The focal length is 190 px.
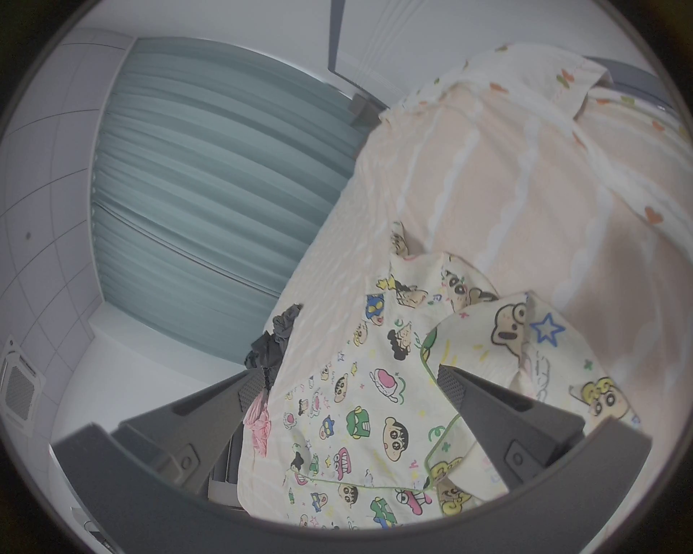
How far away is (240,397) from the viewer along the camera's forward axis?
0.067m

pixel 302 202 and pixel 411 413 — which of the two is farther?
pixel 302 202

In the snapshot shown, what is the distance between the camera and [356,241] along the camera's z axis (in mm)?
523

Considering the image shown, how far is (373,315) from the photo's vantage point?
0.293 m

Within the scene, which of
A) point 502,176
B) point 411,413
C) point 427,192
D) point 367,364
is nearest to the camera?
point 502,176

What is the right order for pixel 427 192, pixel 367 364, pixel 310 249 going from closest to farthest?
pixel 427 192, pixel 367 364, pixel 310 249

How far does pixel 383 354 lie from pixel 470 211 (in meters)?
0.209

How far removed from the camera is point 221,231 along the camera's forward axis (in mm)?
1363

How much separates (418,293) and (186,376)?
3.029m

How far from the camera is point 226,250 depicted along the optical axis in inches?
57.72

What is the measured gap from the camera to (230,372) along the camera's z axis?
7.370 feet

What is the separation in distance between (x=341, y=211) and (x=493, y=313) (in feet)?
2.784

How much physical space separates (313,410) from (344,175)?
1.433 metres

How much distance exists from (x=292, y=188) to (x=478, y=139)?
1.360 meters

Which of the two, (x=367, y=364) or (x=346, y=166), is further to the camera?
(x=346, y=166)

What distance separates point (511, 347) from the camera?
0.097 metres

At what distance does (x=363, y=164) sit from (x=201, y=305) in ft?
7.037

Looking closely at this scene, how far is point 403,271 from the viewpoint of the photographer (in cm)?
22.4

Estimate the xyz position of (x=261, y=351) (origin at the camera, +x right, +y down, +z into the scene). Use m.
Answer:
(-0.350, 0.305, 0.703)

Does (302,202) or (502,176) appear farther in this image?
(302,202)

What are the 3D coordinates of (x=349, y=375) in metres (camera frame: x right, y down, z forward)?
(0.007, 0.167, 0.296)

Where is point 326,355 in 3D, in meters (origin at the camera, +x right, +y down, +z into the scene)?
(-0.046, 0.181, 0.415)

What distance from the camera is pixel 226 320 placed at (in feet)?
6.177
